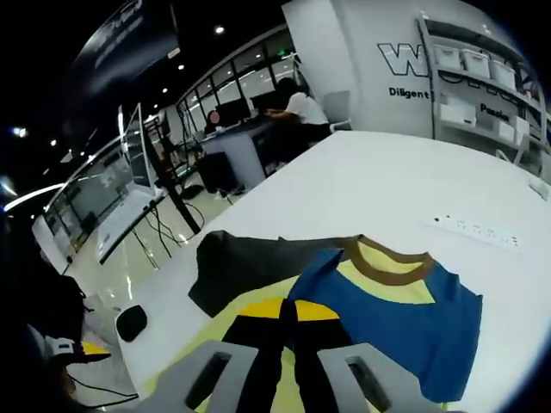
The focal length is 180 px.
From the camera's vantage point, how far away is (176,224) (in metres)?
2.103

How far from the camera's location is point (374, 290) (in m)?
0.207

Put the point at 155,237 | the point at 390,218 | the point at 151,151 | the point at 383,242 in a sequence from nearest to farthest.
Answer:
1. the point at 383,242
2. the point at 390,218
3. the point at 151,151
4. the point at 155,237

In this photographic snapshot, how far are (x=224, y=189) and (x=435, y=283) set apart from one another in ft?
7.984

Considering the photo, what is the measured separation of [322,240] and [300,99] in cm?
178.8

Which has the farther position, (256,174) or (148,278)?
(256,174)

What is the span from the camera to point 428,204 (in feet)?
0.976

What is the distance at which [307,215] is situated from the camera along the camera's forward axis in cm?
37.5

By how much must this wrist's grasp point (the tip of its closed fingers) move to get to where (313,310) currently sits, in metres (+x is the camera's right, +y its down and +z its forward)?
(0.005, -0.002, -0.035)

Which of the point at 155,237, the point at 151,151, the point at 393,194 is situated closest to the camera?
the point at 393,194

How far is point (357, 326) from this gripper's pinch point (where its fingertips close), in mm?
112

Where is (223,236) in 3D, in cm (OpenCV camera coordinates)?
(-11.0, 3.6, 30.7)

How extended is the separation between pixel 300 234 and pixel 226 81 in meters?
4.600

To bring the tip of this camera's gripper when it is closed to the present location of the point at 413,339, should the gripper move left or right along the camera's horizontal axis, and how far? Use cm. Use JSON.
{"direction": "right", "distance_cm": 13.3}

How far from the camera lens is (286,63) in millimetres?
2422

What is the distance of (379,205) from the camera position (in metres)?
0.339

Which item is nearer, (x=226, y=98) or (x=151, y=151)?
(x=151, y=151)

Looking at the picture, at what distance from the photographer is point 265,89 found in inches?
117.68

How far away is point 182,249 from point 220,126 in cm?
236.4

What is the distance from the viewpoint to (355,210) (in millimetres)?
349

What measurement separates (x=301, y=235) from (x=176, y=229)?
2.175 meters

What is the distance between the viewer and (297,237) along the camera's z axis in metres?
0.332

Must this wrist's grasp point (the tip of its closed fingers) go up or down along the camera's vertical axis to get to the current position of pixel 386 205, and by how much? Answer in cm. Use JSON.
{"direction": "up", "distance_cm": 7.7}

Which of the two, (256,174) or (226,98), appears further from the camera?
(226,98)

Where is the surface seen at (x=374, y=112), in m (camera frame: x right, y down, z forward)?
(1.161, -1.346, 1.880)

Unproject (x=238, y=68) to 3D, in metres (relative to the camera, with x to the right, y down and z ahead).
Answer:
(-1.018, -3.222, 2.909)

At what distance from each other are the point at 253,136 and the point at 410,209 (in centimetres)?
182.4
